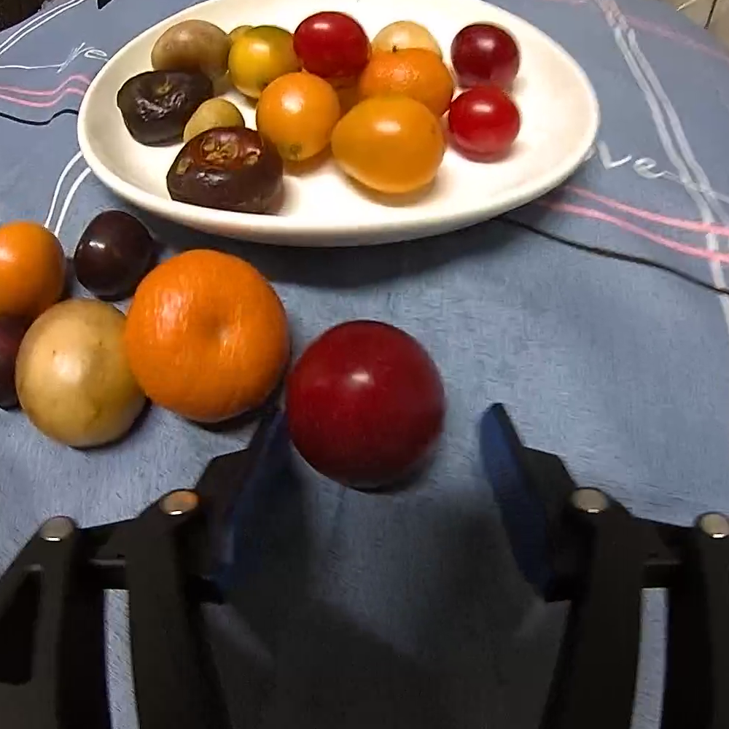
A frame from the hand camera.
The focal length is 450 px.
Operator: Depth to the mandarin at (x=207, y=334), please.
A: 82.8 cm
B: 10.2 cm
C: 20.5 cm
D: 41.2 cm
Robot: B: 10.2 cm
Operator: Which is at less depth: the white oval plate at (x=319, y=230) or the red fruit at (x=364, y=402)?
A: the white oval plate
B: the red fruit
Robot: B: the red fruit
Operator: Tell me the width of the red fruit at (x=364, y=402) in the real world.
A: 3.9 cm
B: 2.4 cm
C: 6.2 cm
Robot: A: 3.9 cm
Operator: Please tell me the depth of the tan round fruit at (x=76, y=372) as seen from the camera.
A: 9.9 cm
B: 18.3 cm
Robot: A: 9.9 cm
